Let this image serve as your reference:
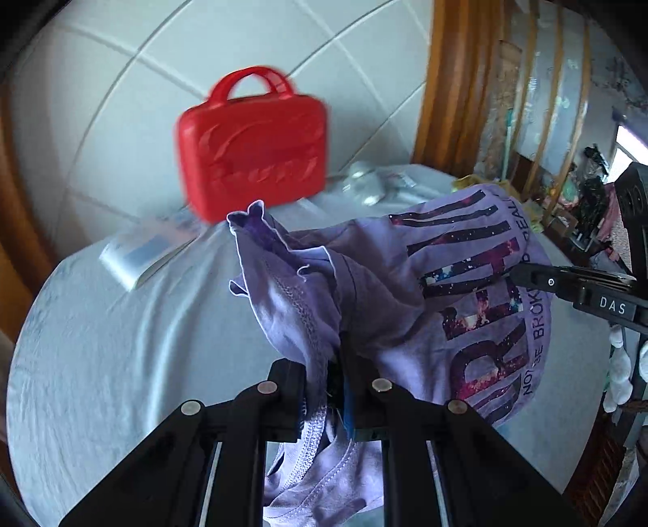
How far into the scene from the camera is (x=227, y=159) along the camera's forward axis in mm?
377

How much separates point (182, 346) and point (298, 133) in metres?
0.411

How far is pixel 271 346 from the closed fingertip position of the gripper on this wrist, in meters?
0.187

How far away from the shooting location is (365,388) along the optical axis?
74mm

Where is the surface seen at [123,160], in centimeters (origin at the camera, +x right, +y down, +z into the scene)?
(-56.2, -32.7, 49.0)

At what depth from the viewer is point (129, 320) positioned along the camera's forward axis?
30.2 cm

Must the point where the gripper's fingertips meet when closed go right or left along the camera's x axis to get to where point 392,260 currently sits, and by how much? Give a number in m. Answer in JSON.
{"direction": "right", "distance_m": 0.043}

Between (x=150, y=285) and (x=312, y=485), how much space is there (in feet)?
1.315

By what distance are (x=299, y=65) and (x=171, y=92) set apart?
38.9 centimetres

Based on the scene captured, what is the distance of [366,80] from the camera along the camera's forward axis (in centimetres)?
70.2

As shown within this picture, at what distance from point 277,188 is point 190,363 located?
1.182 ft

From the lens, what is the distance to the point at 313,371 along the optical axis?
0.090 meters

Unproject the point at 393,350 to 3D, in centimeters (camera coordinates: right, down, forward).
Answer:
(3.7, 3.8, 11.9)

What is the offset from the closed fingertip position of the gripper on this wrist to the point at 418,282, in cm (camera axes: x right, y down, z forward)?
(5.8, -3.1, 1.0)

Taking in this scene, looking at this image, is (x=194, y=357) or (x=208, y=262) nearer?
(x=194, y=357)

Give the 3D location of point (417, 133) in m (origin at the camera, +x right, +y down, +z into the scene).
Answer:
(0.440, -0.647, 0.951)

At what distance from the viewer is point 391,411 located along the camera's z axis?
63 millimetres

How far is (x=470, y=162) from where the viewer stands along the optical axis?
1099mm

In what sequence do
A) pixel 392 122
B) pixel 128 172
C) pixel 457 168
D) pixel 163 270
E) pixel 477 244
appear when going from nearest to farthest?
pixel 477 244, pixel 163 270, pixel 128 172, pixel 392 122, pixel 457 168

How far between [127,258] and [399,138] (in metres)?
1.101

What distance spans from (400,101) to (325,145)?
0.674 m

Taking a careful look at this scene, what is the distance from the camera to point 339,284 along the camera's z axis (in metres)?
0.118

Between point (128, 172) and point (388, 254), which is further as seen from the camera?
point (128, 172)

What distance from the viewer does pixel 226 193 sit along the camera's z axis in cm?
42.0

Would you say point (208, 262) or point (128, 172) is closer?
point (208, 262)

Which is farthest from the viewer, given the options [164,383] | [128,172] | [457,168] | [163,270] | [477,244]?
[457,168]

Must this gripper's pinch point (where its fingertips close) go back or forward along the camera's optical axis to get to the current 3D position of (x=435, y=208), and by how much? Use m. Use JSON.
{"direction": "forward", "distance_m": 0.039}
